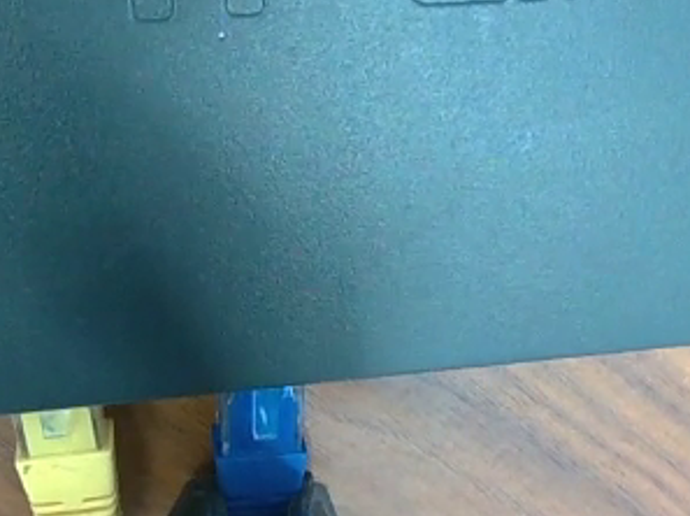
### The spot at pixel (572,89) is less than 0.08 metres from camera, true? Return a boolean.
false

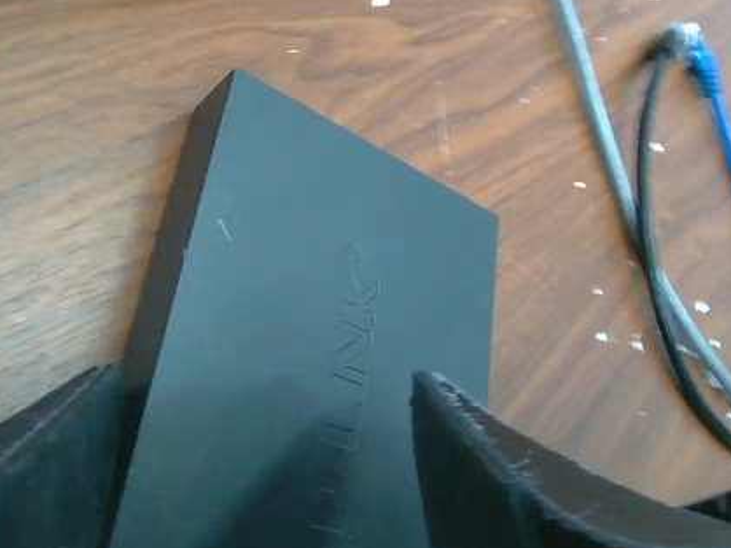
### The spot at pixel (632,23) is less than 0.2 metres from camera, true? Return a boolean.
false

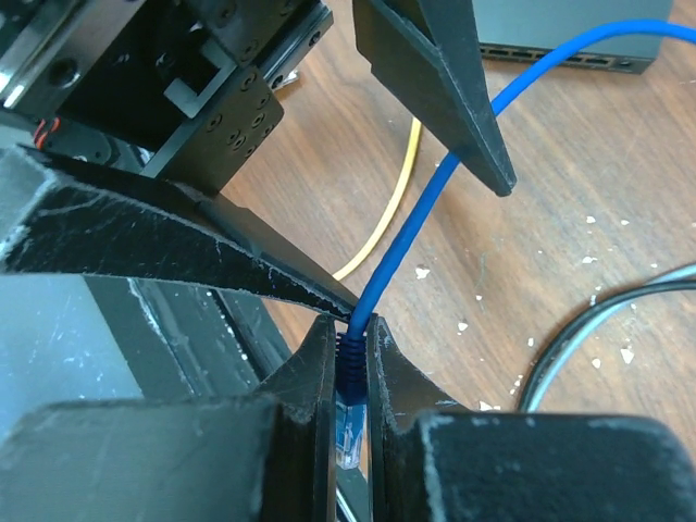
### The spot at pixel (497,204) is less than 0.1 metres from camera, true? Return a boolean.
false

